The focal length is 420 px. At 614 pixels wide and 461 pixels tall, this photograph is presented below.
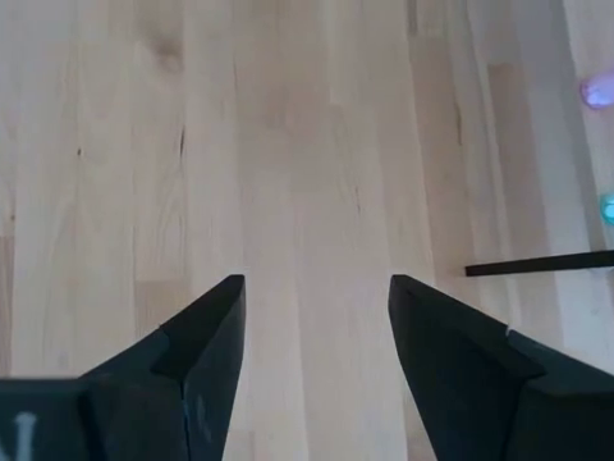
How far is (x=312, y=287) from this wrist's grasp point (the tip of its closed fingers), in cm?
27.8

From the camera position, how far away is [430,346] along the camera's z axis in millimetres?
85

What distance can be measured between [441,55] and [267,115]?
0.697ft

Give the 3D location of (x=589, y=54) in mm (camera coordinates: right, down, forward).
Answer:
(205, -128, 316)

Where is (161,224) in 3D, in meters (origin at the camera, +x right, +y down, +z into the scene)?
(-0.128, -0.005, 0.354)

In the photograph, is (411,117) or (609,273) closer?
(411,117)

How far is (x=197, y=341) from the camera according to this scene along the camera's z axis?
0.071 metres

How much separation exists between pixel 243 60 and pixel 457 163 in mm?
244

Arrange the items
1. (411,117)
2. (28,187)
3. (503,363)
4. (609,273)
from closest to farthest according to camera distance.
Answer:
(503,363) → (28,187) → (411,117) → (609,273)

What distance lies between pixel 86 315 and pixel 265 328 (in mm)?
151

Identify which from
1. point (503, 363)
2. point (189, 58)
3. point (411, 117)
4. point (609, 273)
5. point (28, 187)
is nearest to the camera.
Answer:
point (503, 363)

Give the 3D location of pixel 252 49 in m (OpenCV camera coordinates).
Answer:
(-0.054, -0.178, 0.401)

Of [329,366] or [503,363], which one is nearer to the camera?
[503,363]

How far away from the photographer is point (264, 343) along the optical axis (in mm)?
365

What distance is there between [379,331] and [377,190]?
0.447 feet

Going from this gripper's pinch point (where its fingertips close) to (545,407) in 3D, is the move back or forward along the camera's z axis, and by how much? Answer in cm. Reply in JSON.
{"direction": "back", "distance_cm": 5.3}

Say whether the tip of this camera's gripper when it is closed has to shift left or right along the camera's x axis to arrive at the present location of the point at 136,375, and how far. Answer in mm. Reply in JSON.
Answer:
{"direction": "left", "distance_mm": 26}

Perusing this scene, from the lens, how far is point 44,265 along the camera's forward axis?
0.323m

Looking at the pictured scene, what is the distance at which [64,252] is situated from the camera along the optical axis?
329 millimetres

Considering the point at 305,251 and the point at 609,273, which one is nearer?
the point at 305,251

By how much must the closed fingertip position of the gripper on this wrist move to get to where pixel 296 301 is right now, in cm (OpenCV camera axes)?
(-1.2, 4.7, 26.9)

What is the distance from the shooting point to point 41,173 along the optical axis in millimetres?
331

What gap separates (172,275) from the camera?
1.151 ft

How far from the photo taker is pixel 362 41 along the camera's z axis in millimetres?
438

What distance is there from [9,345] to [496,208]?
474 millimetres

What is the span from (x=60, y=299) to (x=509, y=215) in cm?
44.4

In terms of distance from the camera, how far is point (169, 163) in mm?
363
